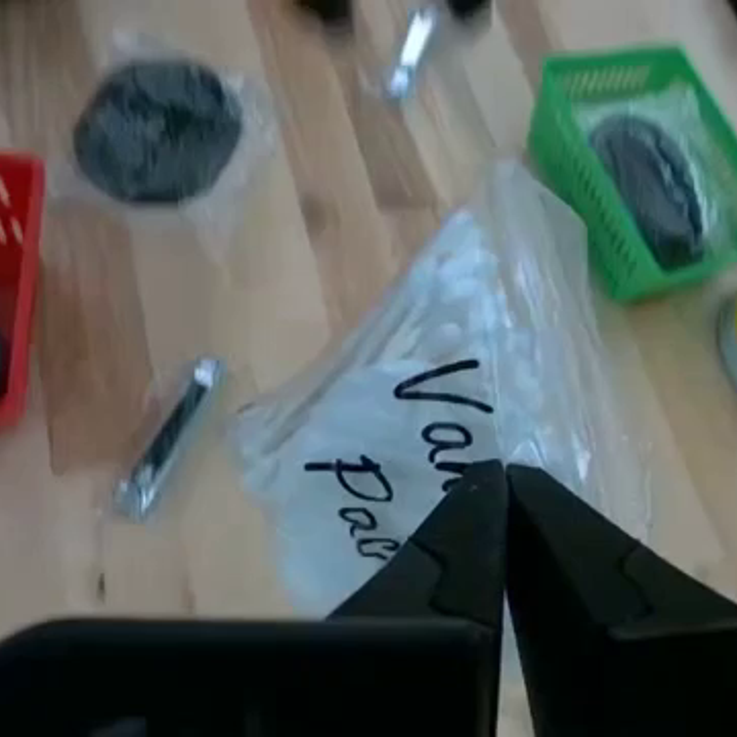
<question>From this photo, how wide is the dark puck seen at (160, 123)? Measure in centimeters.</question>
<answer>8.3</answer>
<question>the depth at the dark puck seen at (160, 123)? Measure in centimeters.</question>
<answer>34.9</answer>
